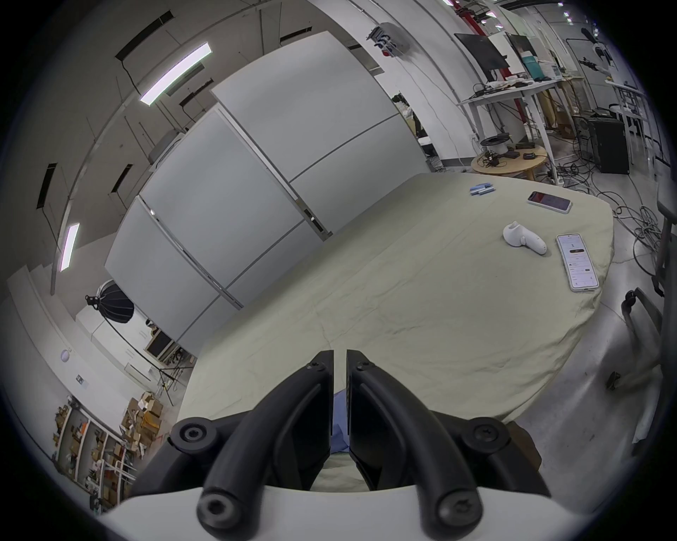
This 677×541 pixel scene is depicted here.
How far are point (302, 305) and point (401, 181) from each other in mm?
1426

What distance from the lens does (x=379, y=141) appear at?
1.438 metres

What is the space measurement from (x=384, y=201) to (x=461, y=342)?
987 millimetres

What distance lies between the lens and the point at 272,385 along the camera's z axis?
0.545m

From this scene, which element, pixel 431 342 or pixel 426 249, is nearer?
pixel 431 342

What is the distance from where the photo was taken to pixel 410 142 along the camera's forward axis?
1.498m

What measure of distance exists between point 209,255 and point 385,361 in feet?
5.314

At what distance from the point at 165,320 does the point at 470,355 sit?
7.924 ft

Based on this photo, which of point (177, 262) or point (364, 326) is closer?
point (364, 326)

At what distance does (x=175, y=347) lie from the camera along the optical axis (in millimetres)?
2879

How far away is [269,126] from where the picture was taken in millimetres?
1201

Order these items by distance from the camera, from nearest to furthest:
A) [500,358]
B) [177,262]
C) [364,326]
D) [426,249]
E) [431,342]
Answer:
[500,358] < [431,342] < [364,326] < [426,249] < [177,262]

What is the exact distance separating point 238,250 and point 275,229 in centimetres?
35.2

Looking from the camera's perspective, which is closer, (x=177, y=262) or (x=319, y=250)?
(x=319, y=250)

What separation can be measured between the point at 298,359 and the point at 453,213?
72.6cm

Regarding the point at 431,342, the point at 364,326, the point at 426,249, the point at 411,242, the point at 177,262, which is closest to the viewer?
the point at 431,342

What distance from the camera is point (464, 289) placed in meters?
0.408

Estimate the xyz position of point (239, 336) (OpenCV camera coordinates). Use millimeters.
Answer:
(-533, 352, 958)

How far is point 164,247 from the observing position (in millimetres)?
1312

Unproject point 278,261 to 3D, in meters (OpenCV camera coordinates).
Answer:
(-0.506, -0.080, 1.630)

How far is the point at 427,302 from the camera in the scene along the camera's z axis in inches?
17.81

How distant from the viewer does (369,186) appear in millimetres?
1562

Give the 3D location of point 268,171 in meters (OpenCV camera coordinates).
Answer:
(-0.535, -0.759, 1.347)
